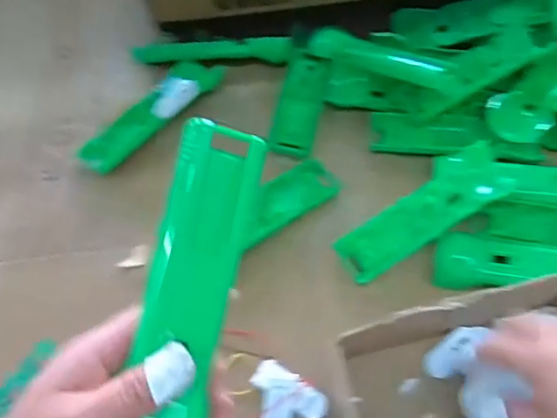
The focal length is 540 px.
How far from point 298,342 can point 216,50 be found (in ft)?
1.037

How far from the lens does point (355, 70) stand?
1.845ft

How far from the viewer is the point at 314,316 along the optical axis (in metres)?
0.436

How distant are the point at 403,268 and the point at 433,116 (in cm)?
15.5

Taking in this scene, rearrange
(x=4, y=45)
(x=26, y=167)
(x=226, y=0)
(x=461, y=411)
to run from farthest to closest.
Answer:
(x=4, y=45) → (x=226, y=0) → (x=26, y=167) → (x=461, y=411)

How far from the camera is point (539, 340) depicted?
0.299 metres

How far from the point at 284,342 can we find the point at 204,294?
0.578 ft

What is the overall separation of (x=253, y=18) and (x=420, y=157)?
0.783 ft

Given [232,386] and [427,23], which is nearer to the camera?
[232,386]

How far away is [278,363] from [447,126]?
0.277m

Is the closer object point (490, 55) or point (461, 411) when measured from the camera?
point (461, 411)

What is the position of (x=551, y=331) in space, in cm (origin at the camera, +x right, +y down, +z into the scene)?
(15.5, 6.9, 29.9)

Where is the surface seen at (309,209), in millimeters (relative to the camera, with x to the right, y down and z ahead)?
(29, 0, 486)

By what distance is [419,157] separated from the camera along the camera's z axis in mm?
506

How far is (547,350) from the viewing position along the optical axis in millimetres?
292

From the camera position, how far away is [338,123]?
0.536m

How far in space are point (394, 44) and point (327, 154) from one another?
0.144 m

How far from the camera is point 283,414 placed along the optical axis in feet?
1.291

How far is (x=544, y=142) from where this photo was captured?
514 millimetres

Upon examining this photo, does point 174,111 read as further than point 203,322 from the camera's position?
Yes

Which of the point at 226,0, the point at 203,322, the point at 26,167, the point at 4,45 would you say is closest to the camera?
the point at 203,322

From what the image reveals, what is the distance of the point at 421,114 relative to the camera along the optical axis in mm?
512

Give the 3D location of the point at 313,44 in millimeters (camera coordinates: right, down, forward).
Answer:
(37, -173, 569)
